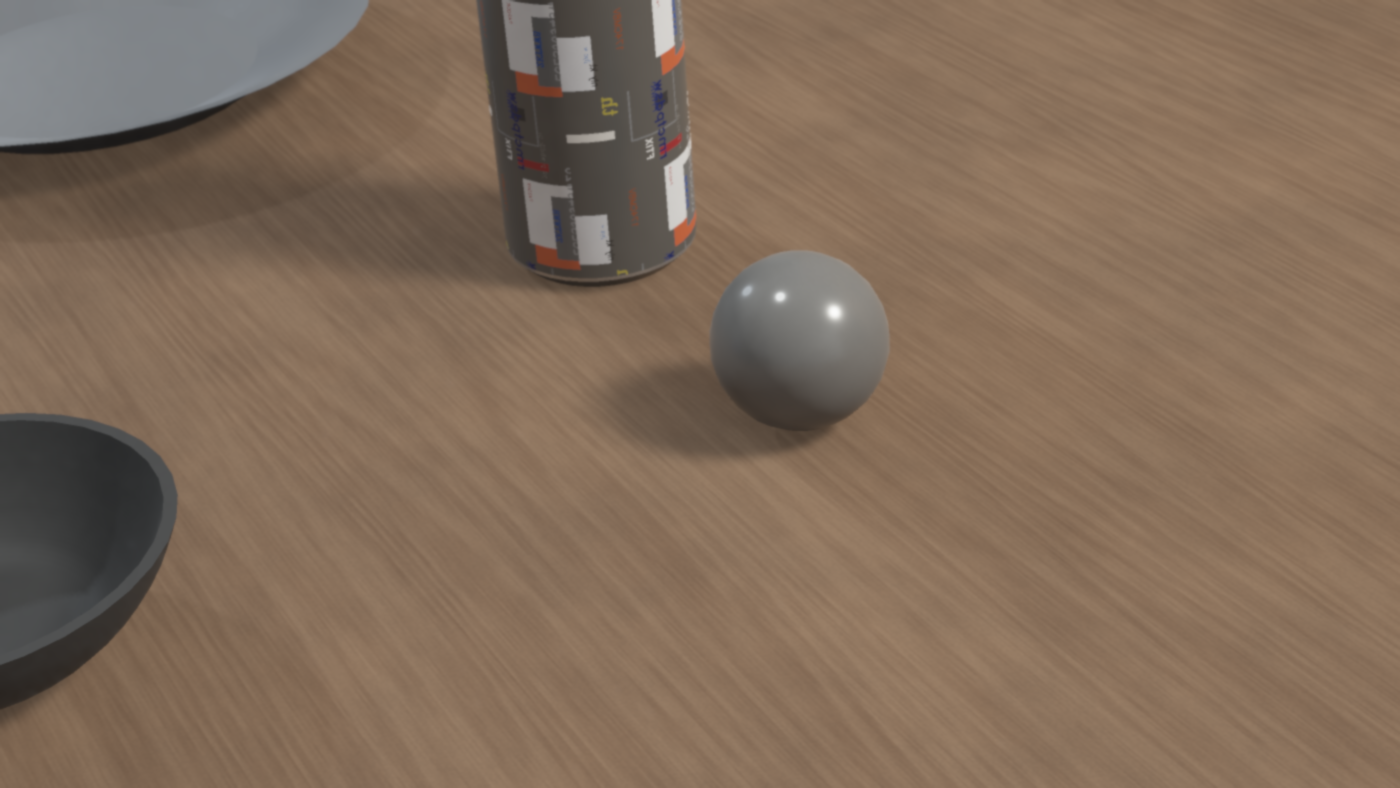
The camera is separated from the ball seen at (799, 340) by 487 millimeters.
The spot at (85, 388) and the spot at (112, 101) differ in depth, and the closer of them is the spot at (85, 388).
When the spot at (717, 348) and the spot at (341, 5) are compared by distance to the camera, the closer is the spot at (717, 348).
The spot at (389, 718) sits 436 millimeters from the camera.
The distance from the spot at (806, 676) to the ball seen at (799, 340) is 85 millimeters.
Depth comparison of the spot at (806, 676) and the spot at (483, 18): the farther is the spot at (483, 18).
